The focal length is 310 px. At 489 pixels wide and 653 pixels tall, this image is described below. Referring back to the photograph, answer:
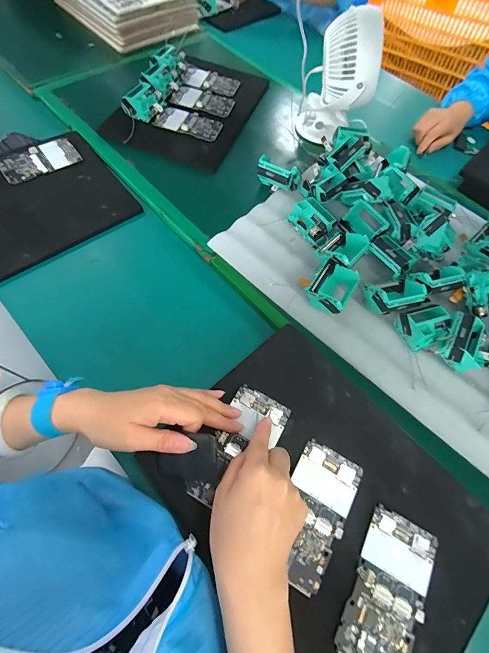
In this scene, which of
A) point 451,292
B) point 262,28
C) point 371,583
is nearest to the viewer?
point 371,583

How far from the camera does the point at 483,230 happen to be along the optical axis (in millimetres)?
517

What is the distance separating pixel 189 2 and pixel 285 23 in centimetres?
29.2

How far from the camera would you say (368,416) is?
1.215 ft

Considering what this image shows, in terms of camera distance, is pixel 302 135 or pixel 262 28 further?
pixel 262 28

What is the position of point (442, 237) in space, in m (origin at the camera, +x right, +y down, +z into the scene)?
(0.288, -0.129, 0.452)

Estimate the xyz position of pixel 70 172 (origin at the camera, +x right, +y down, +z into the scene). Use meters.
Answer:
(-0.306, -0.271, 0.545)

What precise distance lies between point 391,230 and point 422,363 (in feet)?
0.676

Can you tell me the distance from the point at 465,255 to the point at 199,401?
46.6 centimetres

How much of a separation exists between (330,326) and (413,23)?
1.351 meters

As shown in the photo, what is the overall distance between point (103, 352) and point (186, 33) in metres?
0.773

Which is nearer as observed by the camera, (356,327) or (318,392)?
(318,392)

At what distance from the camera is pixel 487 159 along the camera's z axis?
2.005 ft

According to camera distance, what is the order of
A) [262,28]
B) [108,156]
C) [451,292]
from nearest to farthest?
1. [451,292]
2. [108,156]
3. [262,28]

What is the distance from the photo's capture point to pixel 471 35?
1.040m

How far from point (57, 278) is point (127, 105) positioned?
0.355 m

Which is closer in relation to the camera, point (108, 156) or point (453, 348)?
point (453, 348)

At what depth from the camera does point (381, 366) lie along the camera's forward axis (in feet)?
1.411

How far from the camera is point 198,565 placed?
0.861 ft

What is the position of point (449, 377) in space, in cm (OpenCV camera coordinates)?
(28.4, 7.0, 42.9)

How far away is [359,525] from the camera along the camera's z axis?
31.8 cm

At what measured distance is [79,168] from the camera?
0.551 metres

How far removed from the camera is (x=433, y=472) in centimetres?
35.0
